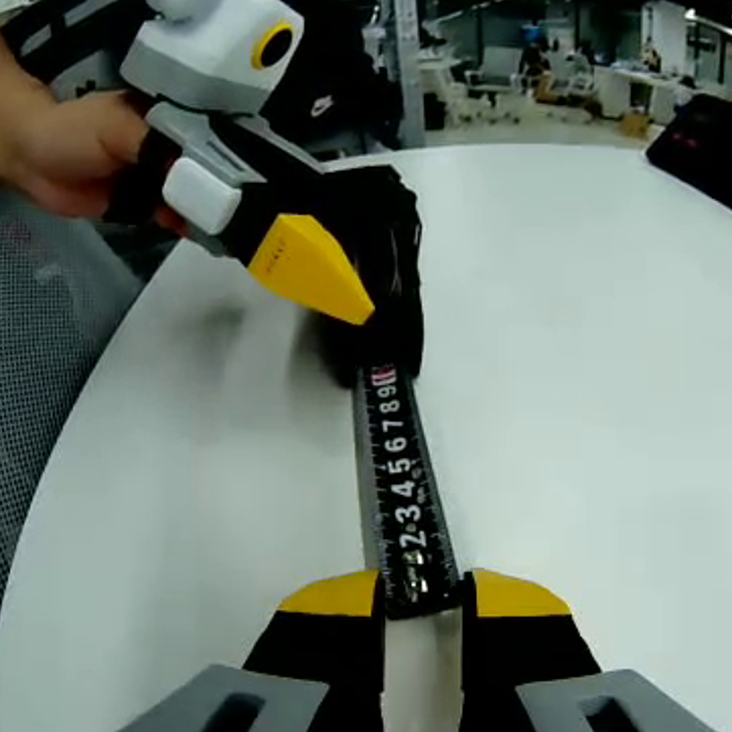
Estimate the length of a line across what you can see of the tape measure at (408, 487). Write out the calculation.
Physical span: about 2.4 cm
Edges: (364, 498), (435, 482)
Span in pixels = sqrt((435 - 364)^2 + (498 - 482)^2) = 73 px
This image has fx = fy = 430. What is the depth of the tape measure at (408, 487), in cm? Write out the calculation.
Distance = focal length * physical span / span in pixels = 430 * 2.4 / 73 = 14.1 cm
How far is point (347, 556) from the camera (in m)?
0.136
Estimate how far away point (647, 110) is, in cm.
353.0
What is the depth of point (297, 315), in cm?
25.9
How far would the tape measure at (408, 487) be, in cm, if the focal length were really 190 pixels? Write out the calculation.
Distance = focal length * physical span / span in pixels = 190 * 2.4 / 73 = 6.2 cm
